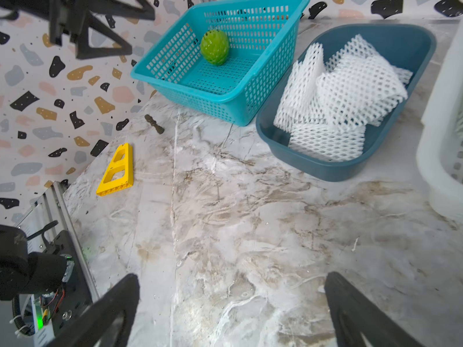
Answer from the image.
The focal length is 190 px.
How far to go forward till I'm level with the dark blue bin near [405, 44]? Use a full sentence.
Moving straight along its axis, the tool tip reaches the level of the dark blue bin near [405, 44] after 26.9 cm.
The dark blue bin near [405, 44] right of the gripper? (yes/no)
yes
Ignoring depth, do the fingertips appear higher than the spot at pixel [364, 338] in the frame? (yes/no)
Yes.
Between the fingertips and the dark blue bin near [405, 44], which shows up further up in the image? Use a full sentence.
The dark blue bin near [405, 44] is further up in the image.
